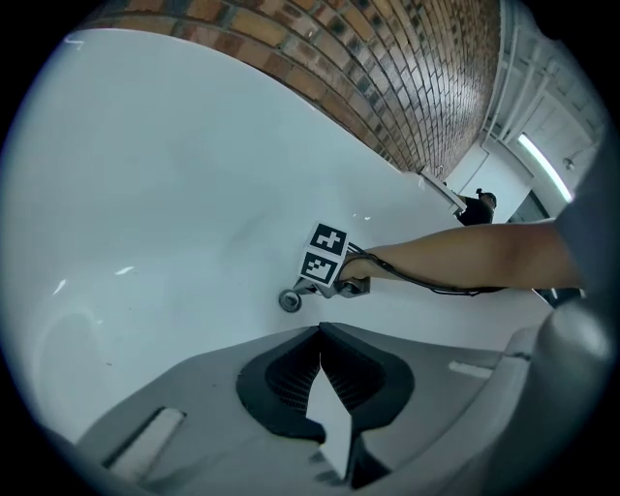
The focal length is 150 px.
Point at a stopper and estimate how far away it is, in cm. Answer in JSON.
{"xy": [289, 301], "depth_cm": 36.3}
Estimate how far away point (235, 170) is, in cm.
26.3
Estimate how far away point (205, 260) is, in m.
0.30
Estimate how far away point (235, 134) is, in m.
0.21
